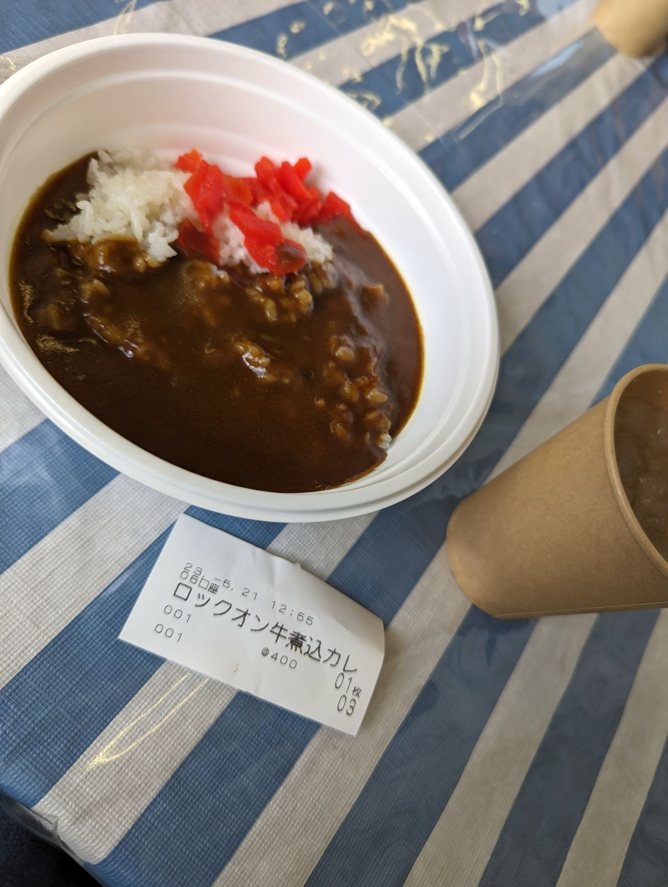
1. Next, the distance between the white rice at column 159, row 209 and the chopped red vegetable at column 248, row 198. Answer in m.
Roughly 0.032m.
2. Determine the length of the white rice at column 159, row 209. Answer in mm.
around 82mm
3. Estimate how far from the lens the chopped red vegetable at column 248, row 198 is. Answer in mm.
Somewhere near 256mm.
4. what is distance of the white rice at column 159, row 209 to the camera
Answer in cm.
It's roughly 24.1cm from the lens.
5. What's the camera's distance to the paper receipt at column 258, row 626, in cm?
About 20.0cm.
